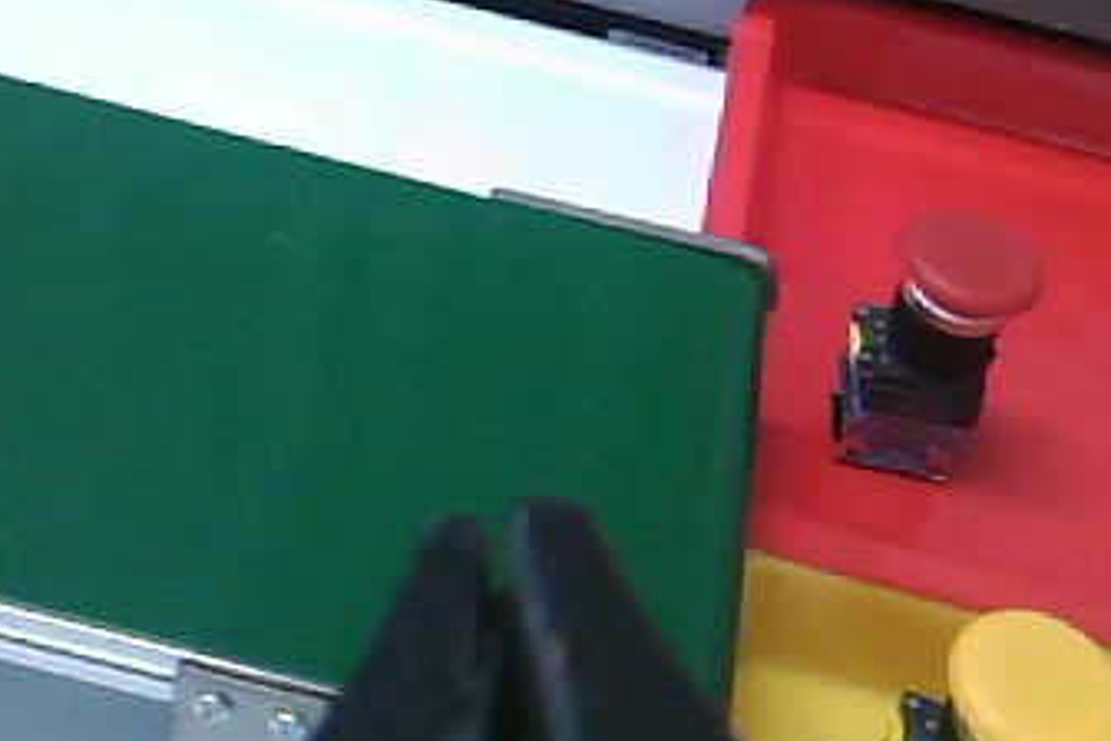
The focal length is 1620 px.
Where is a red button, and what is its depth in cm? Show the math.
Position in the image: (977, 266)
Edges: (907, 264), (1039, 264)
Apparent span = 1039 - 907 = 132 px
Real span ~ 3.6 cm
Depth = focal length * real span / apparent span = 1620 * 3.6 / 132 = 44.2 cm
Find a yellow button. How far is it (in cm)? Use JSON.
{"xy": [1036, 686], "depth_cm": 34.0}
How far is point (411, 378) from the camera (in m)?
0.38
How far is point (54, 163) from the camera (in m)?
0.41
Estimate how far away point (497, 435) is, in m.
0.37
